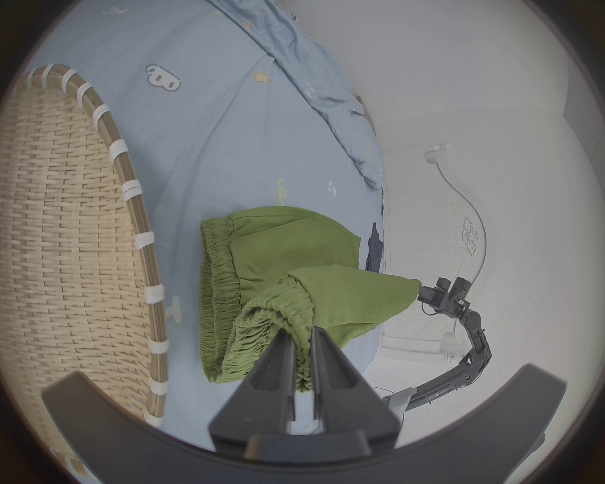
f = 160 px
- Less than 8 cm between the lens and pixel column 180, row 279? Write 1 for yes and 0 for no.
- 0
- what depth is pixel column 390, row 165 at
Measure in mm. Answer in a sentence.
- In camera coordinates, pixel column 390, row 165 has a depth of 1103 mm.
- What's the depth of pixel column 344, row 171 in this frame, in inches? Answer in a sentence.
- Along the camera's viewing axis, pixel column 344, row 171 is 20.2 in out.
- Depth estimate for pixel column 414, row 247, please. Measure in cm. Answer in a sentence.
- Pixel column 414, row 247 appears at a camera distance of 88.9 cm.
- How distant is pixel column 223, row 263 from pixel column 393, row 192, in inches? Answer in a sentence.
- From pixel column 393, row 192 to pixel column 223, row 263 it is 47.9 in.
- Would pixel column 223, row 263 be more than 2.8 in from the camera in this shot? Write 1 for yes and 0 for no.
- 1
